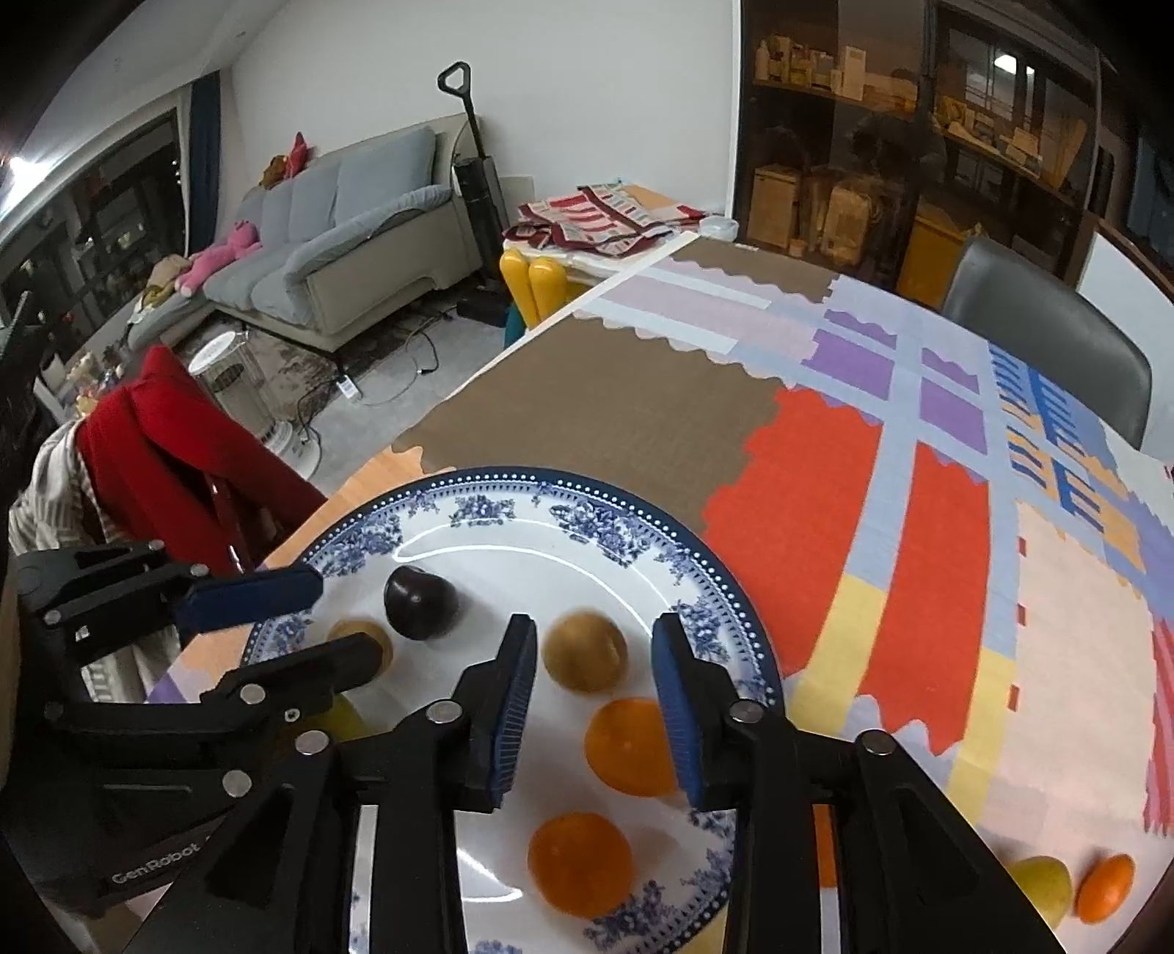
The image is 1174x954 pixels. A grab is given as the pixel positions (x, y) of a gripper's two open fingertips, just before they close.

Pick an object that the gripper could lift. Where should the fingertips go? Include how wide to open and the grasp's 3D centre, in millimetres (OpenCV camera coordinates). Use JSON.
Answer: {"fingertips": [[416, 666], [437, 564]], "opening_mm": 45, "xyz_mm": [-66, 42, 165]}

